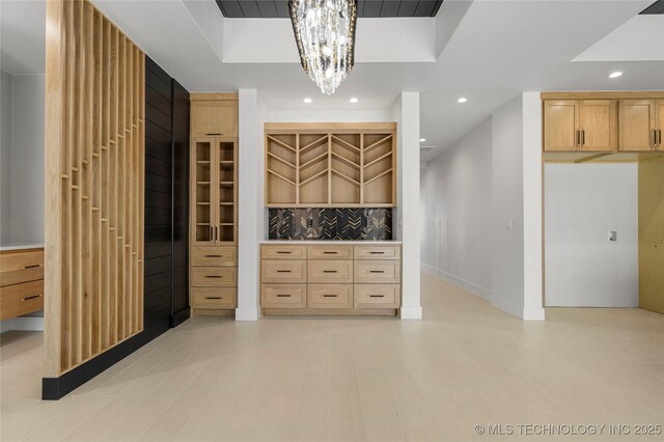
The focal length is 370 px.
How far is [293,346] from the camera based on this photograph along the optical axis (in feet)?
11.2

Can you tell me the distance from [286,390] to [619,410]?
6.62ft

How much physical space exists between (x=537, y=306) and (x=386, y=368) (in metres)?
2.56

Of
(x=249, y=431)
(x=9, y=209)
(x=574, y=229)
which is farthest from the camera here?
(x=574, y=229)

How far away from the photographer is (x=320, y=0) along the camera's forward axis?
2.31 m

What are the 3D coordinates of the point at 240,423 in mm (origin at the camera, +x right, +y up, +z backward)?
(-502, -1109, -2045)

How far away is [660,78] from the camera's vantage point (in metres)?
4.05

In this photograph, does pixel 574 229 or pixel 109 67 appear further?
pixel 574 229

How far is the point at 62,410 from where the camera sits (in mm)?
2209

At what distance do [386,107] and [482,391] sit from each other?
3783 millimetres

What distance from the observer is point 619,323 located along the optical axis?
427cm

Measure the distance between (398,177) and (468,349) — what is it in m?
2.17

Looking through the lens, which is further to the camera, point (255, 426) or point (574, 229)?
point (574, 229)

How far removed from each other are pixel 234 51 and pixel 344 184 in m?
2.26

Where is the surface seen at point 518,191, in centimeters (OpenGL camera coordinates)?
(229, 36, -460)

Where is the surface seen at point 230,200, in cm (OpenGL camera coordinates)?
(-131, 26, -484)

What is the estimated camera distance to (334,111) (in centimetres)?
526

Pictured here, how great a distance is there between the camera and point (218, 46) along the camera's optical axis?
3.60m

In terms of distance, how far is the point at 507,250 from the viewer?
4.82 m

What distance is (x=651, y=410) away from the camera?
7.27ft

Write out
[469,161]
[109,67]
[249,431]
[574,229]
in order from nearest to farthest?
[249,431], [109,67], [574,229], [469,161]

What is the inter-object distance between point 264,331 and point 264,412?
1771 millimetres

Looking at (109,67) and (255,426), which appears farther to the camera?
(109,67)
